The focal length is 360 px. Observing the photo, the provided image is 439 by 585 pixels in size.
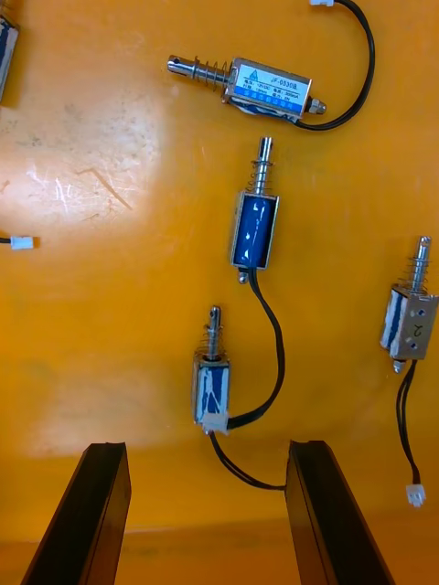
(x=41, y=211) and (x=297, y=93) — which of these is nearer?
(x=297, y=93)

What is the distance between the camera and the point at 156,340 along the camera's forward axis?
16.6cm

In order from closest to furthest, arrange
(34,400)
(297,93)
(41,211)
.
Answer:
(297,93), (41,211), (34,400)

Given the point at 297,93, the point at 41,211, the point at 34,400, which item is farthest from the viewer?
the point at 34,400

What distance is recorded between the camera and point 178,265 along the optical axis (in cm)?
15.8

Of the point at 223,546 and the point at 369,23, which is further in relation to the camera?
the point at 223,546

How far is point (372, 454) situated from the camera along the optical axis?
0.612 ft

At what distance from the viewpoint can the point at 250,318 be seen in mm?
165

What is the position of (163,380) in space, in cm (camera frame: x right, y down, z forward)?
(-2.3, 4.6, 17.1)

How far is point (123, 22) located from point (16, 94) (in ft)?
0.164

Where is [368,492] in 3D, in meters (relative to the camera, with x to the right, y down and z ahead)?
(0.085, 0.113, 0.192)

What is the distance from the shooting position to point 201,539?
0.614ft

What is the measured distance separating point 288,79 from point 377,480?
0.199m

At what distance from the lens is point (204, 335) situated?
0.543 ft

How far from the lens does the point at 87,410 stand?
0.570 ft

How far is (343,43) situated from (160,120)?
7.8 centimetres

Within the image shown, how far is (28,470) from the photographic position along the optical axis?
0.593ft

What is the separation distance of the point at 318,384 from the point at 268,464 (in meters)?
0.051

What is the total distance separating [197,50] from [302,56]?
0.136 ft

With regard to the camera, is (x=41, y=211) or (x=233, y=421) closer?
(x=41, y=211)

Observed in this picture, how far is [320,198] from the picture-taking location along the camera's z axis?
0.504 ft

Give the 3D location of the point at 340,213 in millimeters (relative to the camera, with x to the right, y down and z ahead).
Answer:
(56, -30, 155)

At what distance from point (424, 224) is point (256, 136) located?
8.4 cm
